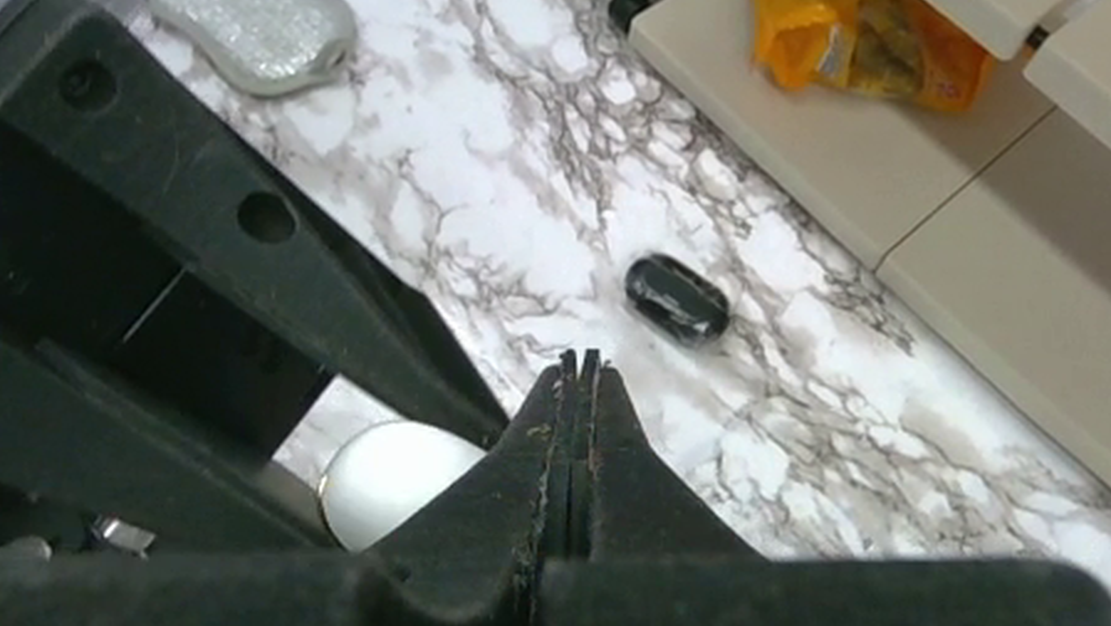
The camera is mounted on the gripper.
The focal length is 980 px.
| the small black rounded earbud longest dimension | 65 mm |
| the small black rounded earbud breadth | 38 mm |
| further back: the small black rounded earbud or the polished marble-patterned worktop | the polished marble-patterned worktop |
